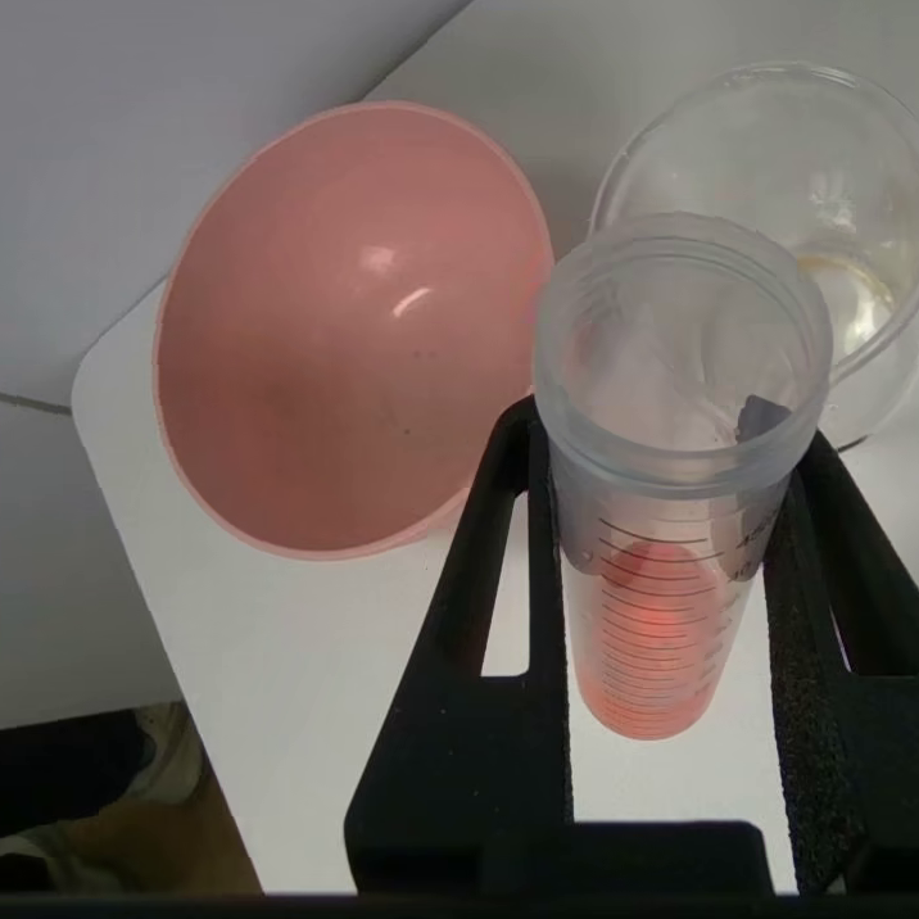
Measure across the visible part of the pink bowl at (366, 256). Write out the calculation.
Real span: about 14.8 cm
Edges: (232, 530), (468, 124)
Apparent span = sqrt((468 - 232)^2 + (530 - 124)^2) = 470 px
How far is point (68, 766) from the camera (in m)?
0.999
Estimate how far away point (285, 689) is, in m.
0.338
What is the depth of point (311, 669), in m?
0.335
